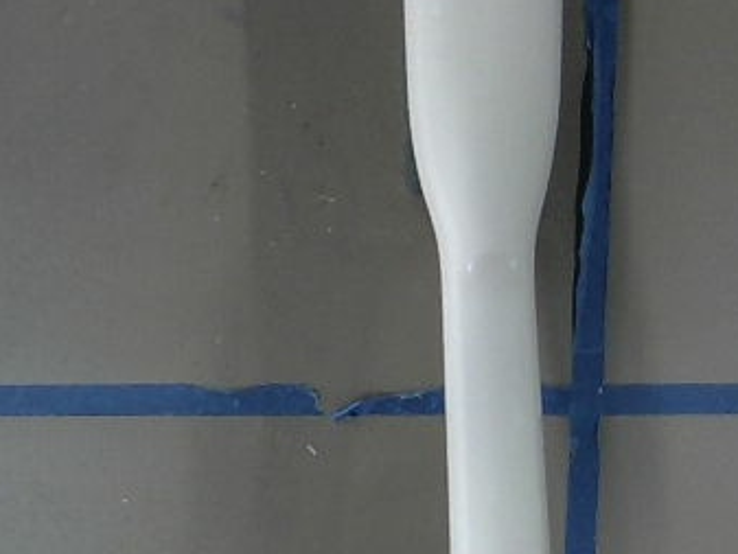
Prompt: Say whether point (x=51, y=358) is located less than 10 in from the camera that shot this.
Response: No.

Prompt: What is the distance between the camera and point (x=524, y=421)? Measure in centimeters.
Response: 24.6 cm.

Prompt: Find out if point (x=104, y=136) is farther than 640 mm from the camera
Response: No.

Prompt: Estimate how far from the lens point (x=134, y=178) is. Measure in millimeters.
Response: 303 mm.

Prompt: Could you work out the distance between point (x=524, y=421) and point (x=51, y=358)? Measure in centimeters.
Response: 14.8 cm.

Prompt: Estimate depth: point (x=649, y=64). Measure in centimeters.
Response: 30.7 cm.

